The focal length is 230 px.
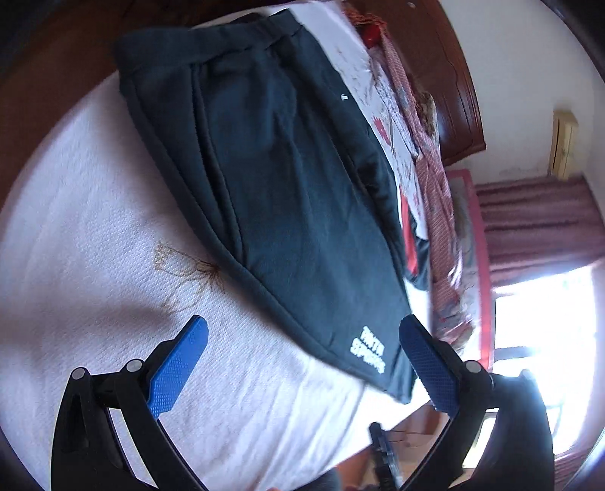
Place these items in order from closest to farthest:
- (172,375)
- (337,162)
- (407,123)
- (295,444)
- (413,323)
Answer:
(172,375), (413,323), (295,444), (337,162), (407,123)

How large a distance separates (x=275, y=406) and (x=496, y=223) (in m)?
1.91

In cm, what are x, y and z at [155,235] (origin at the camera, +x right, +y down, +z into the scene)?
(-8.5, -1.1, 11.6)

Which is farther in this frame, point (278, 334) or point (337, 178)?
point (337, 178)

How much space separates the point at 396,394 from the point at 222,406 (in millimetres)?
273

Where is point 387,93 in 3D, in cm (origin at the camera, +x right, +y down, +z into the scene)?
(19.9, -37.7, 42.3)

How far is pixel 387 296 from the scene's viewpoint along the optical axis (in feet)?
0.89

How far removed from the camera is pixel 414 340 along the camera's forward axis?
0.09 metres

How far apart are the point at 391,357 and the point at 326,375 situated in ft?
0.40

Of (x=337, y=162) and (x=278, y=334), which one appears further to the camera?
(x=337, y=162)

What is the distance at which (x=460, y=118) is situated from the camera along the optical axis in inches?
37.48

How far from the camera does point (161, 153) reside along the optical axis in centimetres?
10.7

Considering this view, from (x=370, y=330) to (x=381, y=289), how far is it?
0.174 feet

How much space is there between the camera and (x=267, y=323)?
0.531 ft

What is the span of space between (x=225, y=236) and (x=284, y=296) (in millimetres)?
58

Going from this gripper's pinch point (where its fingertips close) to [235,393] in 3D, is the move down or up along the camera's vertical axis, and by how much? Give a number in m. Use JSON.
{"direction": "down", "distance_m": 0.062}

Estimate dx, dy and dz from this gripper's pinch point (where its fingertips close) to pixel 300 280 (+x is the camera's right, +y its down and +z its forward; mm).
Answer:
(-1, -16, 39)

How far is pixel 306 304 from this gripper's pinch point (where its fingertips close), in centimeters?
4.1

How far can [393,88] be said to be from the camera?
1.565ft

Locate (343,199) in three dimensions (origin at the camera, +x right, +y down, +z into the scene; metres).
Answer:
(0.040, -0.054, 0.222)

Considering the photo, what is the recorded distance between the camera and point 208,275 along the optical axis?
0.14 metres

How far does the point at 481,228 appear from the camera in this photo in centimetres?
78.9

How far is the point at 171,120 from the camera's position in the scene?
10.4 centimetres

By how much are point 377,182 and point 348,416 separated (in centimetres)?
27.2

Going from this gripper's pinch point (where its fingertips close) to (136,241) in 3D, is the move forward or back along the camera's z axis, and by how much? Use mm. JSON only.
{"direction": "back", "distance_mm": 23}

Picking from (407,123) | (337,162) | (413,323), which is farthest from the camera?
(407,123)

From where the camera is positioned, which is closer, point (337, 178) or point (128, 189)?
point (128, 189)
